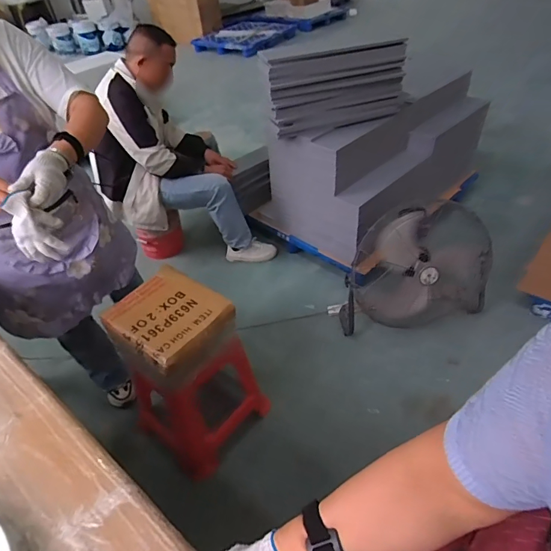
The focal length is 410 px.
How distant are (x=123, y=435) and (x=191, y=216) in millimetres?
1388

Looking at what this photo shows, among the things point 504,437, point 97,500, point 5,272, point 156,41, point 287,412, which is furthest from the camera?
point 156,41

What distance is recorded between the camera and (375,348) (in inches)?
68.93

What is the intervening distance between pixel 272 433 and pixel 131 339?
0.570 metres

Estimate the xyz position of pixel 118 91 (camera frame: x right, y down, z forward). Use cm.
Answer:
(-64.1, -75.1, 167.4)

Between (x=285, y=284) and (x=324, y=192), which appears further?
(x=285, y=284)

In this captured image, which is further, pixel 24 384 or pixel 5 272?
pixel 5 272

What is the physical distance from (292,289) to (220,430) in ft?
2.984

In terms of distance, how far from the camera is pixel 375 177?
2.037 meters

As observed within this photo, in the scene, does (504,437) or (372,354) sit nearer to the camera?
(504,437)

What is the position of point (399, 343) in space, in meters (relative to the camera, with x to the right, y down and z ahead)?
(0.535, 0.294, 1.763)

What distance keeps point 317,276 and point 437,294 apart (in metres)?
0.590

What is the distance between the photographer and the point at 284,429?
1376 millimetres

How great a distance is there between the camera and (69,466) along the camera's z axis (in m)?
0.621

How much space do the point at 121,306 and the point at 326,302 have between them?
1070mm

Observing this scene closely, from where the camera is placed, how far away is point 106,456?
63.5cm

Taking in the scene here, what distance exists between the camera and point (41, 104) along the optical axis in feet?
3.314

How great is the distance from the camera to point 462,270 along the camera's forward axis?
172.1 centimetres

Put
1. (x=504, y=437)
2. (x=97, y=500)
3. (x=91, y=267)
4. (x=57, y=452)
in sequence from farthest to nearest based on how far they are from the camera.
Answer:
(x=91, y=267) > (x=57, y=452) > (x=97, y=500) > (x=504, y=437)

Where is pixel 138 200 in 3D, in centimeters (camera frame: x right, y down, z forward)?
(-66.2, -36.2, 198.2)

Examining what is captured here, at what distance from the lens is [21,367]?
786 millimetres

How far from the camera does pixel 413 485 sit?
1.204ft

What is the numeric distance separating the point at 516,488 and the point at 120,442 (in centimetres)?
140.5
